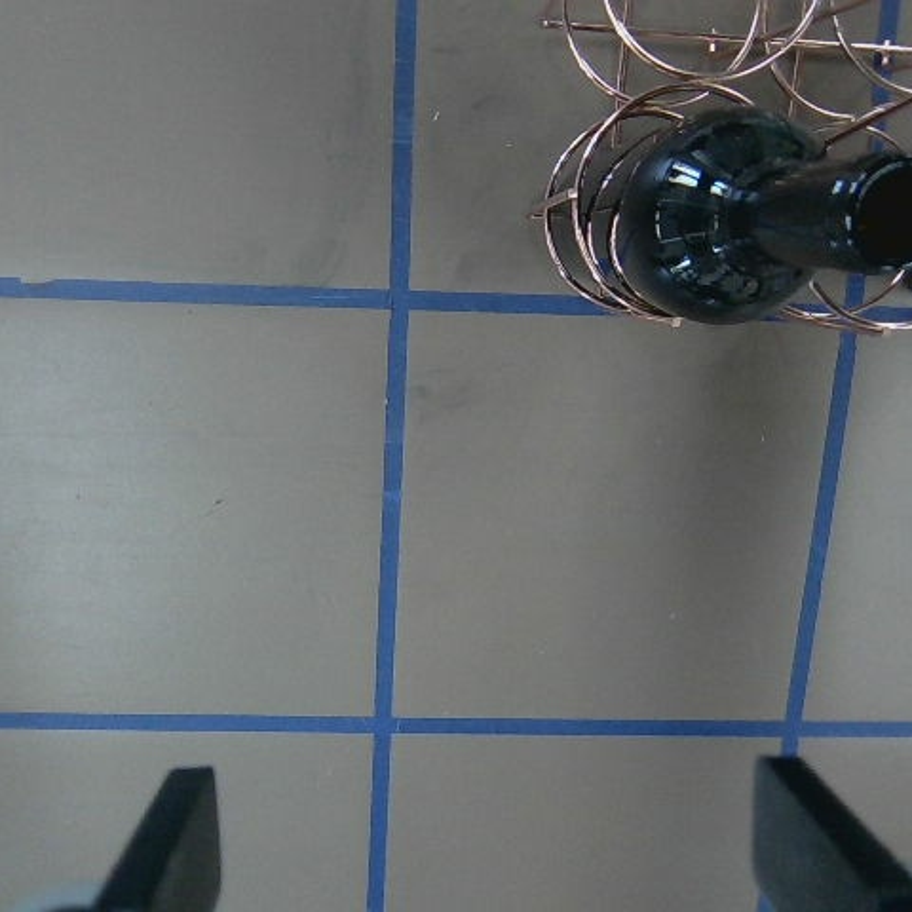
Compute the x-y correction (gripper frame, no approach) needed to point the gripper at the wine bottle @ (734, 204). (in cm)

8.4 cm right; 12.5 cm up.

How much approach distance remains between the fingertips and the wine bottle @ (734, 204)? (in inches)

Around 4.6 in.

